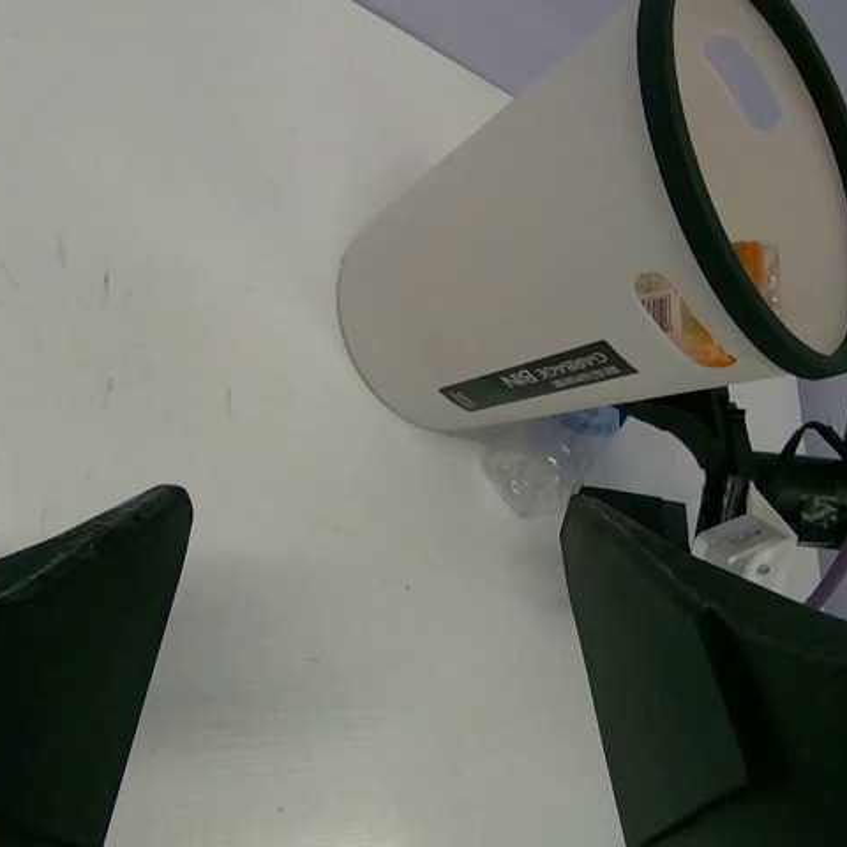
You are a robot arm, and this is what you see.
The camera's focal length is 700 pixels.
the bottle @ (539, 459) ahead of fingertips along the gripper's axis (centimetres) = 24
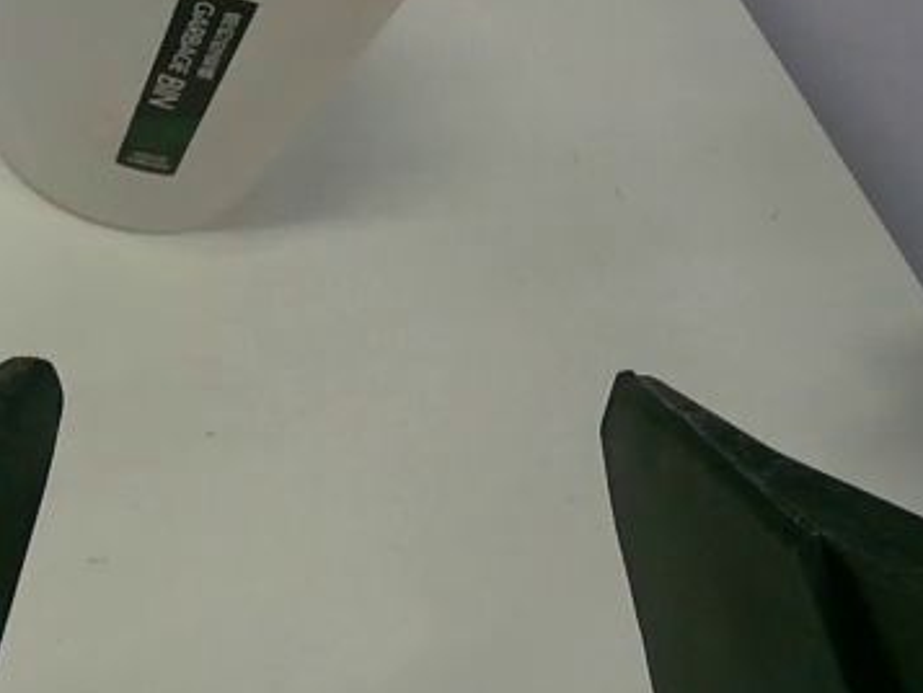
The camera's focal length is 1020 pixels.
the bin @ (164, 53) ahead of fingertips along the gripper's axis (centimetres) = 23
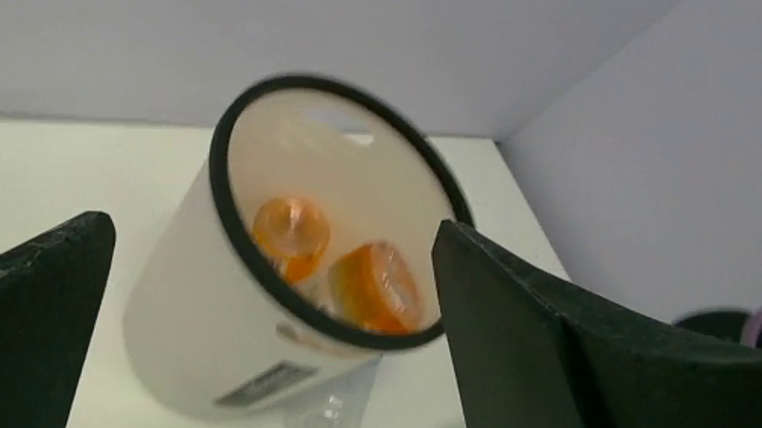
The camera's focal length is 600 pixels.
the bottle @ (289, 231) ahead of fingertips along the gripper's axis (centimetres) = 18
